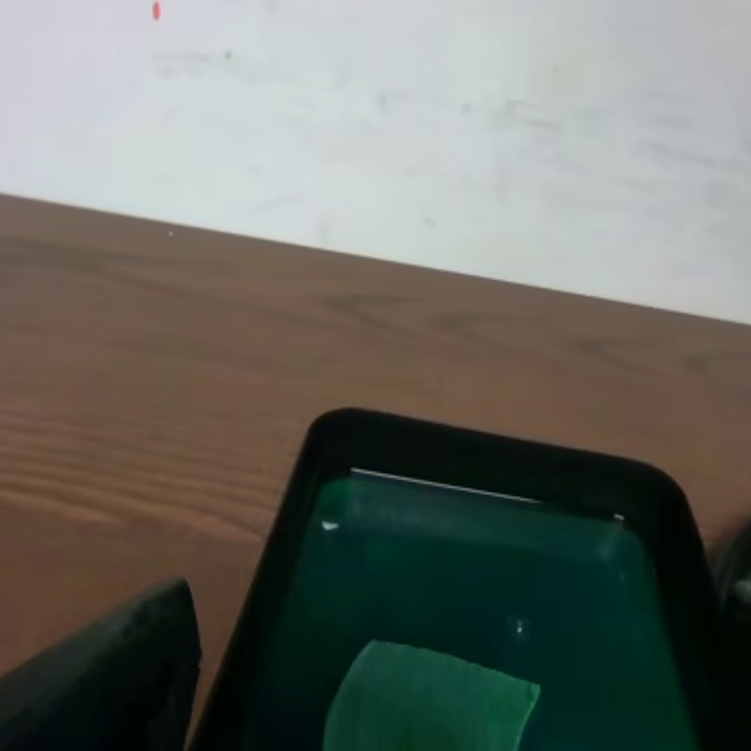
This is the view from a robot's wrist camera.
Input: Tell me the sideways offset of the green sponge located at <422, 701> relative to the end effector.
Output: Left: 1.1 centimeters.
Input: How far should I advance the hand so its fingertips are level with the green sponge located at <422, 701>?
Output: Roughly 8.6 centimeters.
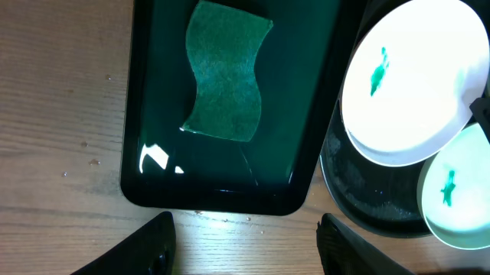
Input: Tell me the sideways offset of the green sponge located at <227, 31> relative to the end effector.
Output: Left: 1.7 centimeters.
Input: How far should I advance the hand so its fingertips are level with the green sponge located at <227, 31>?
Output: Roughly 15.7 centimeters.
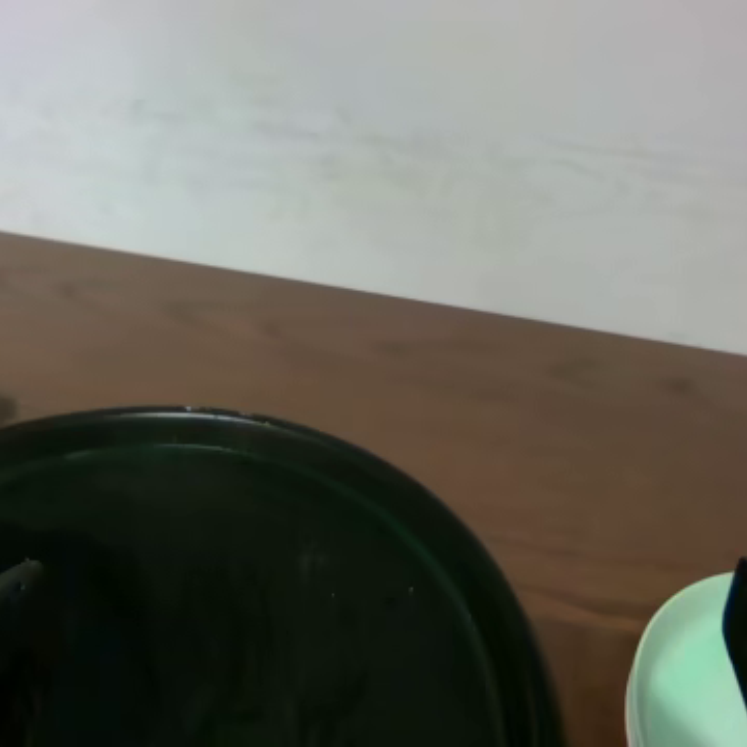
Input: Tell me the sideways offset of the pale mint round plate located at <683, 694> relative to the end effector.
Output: Right: 12.1 centimeters.
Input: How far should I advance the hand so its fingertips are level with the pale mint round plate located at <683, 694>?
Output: Roughly 11.8 centimeters.
